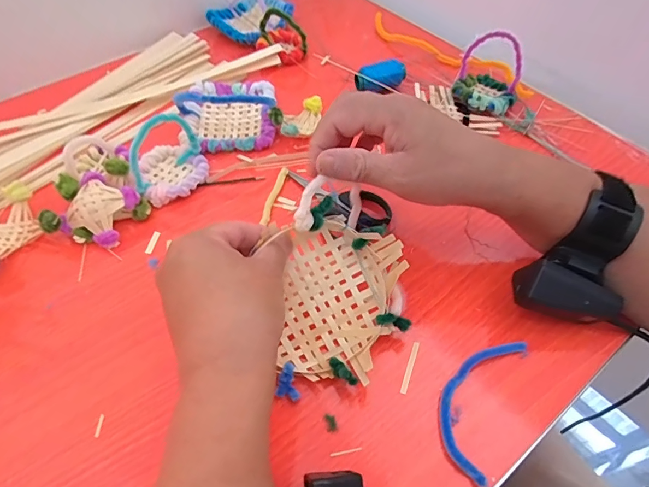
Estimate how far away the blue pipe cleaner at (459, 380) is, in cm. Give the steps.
Endpoints: (522, 341), (479, 486)
True size ≈ 10.4 cm
Size in the image = √((522 − 479)² + (486 − 341)²) = 151 px
Focal length ≈ 420 px
Distance from the camera = focal length × true size / size in the image = 420 × 10.4 / 151 = 28.9 cm
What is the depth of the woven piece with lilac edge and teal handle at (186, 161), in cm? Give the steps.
Endpoints: (152, 116), (185, 196)
True size ≈ 7.6 cm
Size in the image = √((185 − 152)² + (196 − 116)²) = 87 px
Distance from the camera = focal length × true size / size in the image = 420 × 7.6 / 87 = 36.7 cm
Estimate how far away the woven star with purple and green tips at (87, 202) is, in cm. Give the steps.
Endpoints: (39, 213), (150, 213)
True size ≈ 9.4 cm
Size in the image = 150 − 39 = 111 px
Distance from the camera = focal length × true size / size in the image = 420 × 9.4 / 111 = 35.6 cm
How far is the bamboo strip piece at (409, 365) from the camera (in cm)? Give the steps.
Endpoints: (417, 341), (402, 394)
True size ≈ 3.9 cm
Size in the image = √((417 − 402)² + (394 − 341)²) = 55 px
Distance from the camera = focal length × true size / size in the image = 420 × 3.9 / 55 = 29.8 cm
